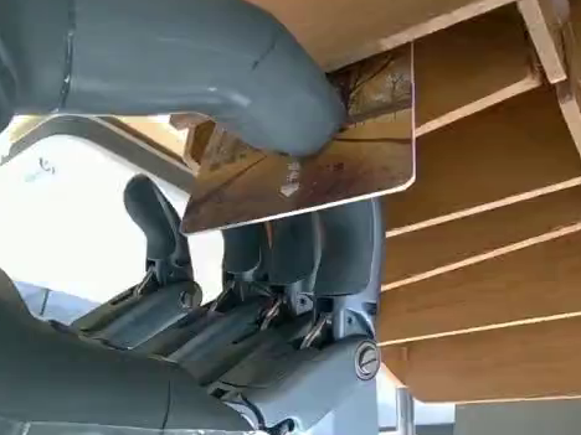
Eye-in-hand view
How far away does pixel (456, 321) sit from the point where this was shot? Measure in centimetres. 18.8 centimeters.
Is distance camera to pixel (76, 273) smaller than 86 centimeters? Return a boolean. True
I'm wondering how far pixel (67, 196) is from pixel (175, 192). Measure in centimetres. 6.1 centimeters.
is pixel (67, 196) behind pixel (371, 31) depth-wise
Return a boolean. True
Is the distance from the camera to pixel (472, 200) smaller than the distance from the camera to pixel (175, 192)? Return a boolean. True
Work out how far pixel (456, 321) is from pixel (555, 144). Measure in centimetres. 7.6 centimeters.
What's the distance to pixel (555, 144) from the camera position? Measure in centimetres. 14.0 centimeters.
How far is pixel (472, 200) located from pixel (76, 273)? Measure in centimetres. 42.7 centimeters.
